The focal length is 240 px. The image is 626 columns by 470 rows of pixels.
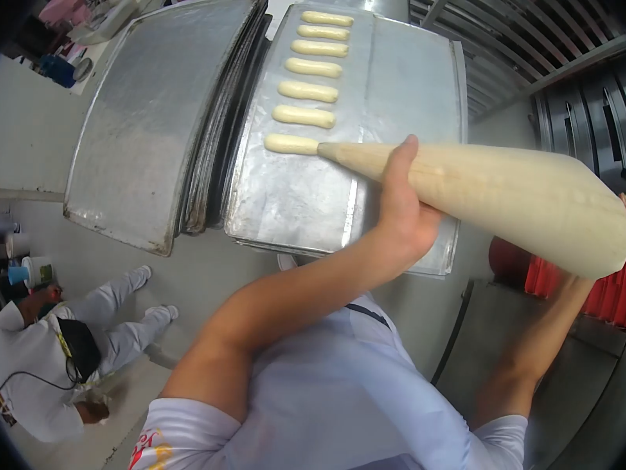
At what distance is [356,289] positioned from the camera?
254 millimetres

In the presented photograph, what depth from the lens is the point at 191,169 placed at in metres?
0.288

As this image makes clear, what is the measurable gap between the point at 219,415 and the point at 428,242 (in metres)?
0.270

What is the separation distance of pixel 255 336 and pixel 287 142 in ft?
0.830

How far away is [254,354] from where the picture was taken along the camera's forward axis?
0.279m

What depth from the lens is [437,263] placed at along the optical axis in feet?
1.043

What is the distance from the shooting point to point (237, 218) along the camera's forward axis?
0.316 metres

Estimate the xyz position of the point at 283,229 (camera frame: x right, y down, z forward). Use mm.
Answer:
(-41, -7, 330)

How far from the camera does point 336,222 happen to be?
1.068 ft

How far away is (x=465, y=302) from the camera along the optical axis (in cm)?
133.3

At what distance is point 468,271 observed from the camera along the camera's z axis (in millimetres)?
1365

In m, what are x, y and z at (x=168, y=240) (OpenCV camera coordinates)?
(-0.185, 0.007, 0.270)

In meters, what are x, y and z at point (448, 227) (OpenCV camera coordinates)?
(0.207, -0.012, 0.327)

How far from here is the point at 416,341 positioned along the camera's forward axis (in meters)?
1.344
